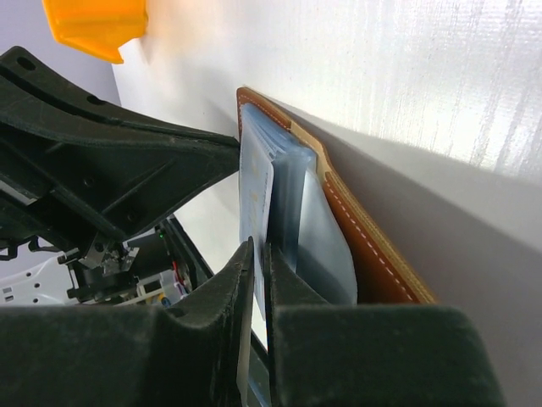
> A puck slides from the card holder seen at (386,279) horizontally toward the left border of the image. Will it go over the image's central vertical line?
Yes
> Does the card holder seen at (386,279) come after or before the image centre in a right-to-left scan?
Before
